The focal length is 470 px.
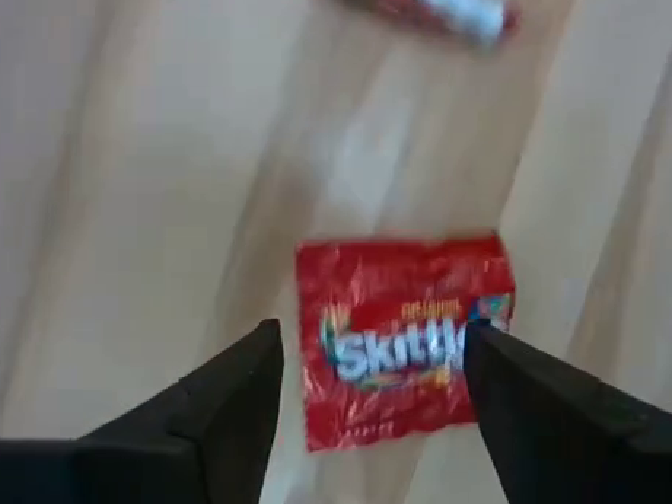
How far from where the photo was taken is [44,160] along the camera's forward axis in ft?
0.46

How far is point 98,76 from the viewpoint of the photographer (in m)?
0.14

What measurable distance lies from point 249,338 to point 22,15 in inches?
4.74

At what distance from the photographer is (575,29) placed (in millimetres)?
169

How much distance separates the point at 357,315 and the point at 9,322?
4.27 inches

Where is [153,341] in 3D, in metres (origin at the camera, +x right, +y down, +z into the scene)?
(-0.059, 0.029, 0.153)

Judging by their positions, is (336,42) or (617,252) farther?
(617,252)

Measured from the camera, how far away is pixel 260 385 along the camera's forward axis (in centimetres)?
8.4

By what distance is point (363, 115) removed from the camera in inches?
6.20

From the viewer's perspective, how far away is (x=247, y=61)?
0.15 metres

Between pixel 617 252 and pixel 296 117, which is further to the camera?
pixel 617 252

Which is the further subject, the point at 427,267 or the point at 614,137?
the point at 614,137

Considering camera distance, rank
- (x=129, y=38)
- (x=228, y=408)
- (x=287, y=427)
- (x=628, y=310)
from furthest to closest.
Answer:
(x=628, y=310) > (x=287, y=427) > (x=129, y=38) > (x=228, y=408)

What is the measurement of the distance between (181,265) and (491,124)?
0.382 feet

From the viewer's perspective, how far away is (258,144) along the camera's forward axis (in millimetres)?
152

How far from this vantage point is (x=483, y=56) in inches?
6.42

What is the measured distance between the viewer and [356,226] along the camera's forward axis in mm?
161

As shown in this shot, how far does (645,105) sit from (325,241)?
13.1 centimetres

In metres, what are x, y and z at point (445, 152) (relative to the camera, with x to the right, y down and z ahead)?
(0.038, -0.035, 0.164)

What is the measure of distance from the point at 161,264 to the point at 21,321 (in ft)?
0.15

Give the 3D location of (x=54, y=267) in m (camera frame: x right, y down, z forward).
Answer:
(-0.087, 0.005, 0.145)

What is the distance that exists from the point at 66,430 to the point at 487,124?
0.17m

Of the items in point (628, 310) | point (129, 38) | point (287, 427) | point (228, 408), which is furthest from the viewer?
point (628, 310)
